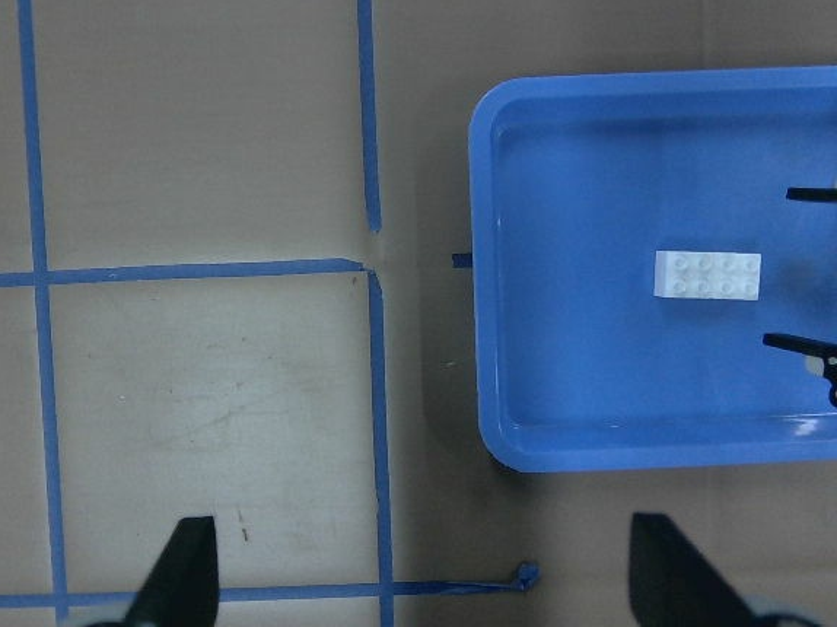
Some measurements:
[request] Going by the picture, should the block @ (686, 273) be shifted left or right to make it less off-centre?
[reply] left
[request] If the blue tray @ (601, 171) were knocked straight sideways toward the closer of the photo's left and right edges, which edge would it head for, right or left?
[reply] right
